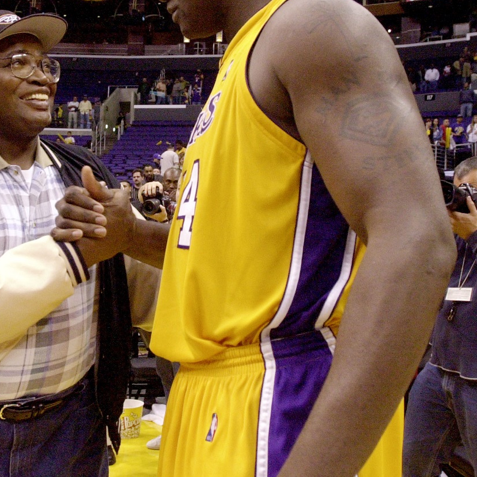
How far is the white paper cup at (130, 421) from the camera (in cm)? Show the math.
Edge pixels: (133, 398), (128, 438)
True span ≈ 30.7 cm
Apparent span = √((133 - 128)² + (438 - 398)²) = 40 px
Focal length ≈ 590 px
Depth = focal length × true span / apparent span = 590 × 30.7 / 40 = 452.8 cm
